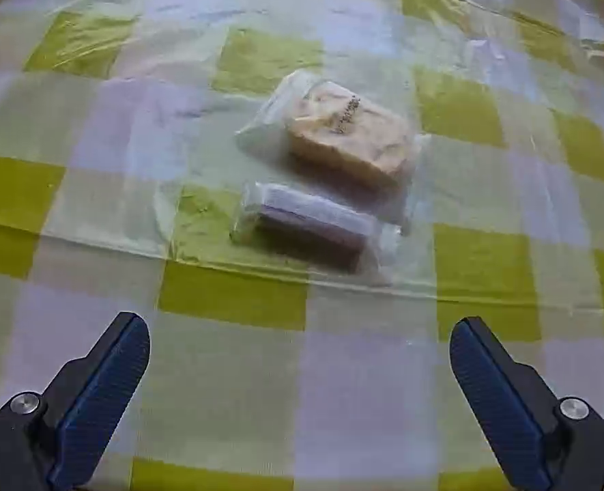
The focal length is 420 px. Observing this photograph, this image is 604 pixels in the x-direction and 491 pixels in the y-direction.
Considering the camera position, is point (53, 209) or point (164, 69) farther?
point (164, 69)

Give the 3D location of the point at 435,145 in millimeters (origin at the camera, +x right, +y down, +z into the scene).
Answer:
(71, -52, 212)

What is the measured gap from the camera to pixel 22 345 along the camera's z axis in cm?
13.3

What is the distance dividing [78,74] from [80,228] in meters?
0.093

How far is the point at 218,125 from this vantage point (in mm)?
191

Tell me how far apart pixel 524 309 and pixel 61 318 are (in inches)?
7.92

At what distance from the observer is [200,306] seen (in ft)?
0.513

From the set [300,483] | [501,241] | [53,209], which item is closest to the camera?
[300,483]

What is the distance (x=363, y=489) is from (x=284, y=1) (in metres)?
0.271

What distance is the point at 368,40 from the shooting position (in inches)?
9.44

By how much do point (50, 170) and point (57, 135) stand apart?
0.067ft

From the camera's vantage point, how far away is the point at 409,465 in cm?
14.4

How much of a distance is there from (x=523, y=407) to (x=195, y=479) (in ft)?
0.363

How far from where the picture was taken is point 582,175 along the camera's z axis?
0.761 ft

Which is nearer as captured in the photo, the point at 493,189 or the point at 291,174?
the point at 291,174

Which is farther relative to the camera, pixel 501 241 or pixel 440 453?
pixel 501 241

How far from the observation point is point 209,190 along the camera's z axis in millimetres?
177

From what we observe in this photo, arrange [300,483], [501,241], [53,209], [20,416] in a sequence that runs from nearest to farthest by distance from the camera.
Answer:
[20,416]
[300,483]
[53,209]
[501,241]

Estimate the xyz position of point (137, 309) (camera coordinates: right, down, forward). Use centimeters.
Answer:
(-6.2, 2.5, 15.0)

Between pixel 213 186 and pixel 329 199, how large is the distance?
0.167 ft

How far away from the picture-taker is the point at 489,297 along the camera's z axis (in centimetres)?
18.0

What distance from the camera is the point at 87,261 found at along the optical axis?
15.3 cm

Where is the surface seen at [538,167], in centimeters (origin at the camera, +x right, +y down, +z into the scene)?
(14.3, -4.4, 22.4)
